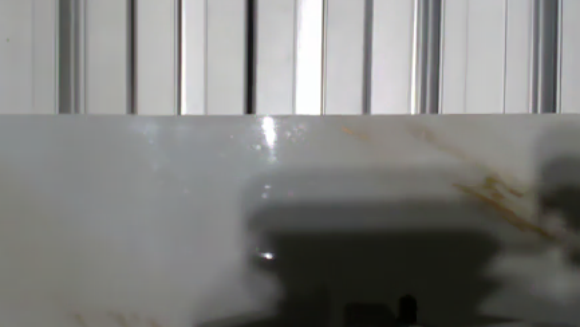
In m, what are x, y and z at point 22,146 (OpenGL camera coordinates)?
(-0.104, 0.007, -0.233)

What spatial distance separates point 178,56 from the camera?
0.778 feet

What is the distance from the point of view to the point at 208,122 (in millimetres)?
236

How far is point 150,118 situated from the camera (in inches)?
9.26

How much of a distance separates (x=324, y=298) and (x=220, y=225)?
0.050 m

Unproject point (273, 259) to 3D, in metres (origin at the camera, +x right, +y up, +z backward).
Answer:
(-0.006, -0.038, -0.236)

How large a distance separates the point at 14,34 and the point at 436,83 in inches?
6.53

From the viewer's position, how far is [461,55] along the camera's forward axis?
0.790 feet

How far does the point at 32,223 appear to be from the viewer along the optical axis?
9.16 inches

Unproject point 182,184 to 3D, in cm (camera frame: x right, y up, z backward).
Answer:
(-4.2, -0.8, -23.5)

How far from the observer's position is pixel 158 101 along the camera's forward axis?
23.7 centimetres

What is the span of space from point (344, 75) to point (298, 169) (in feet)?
0.135

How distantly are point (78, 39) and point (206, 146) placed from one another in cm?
6.5

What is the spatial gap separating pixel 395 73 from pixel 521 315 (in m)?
0.106

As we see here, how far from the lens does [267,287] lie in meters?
0.235

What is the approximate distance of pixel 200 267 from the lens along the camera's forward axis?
0.770ft

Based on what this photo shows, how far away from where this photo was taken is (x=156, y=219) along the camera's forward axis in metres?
0.234

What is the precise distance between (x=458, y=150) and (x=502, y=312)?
6.5 centimetres
